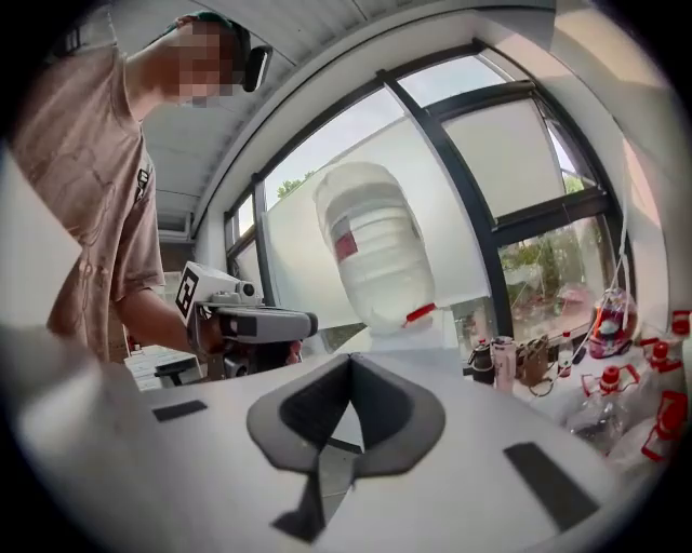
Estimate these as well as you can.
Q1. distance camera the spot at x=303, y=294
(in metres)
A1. 1.335 m

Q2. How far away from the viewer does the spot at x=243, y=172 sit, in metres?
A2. 1.490 m

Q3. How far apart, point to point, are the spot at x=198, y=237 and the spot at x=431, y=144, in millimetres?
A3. 3305 mm

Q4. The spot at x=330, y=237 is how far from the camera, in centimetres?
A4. 44.8 cm

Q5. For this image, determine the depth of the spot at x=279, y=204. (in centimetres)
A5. 145.6 cm

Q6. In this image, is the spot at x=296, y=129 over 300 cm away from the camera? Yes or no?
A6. no

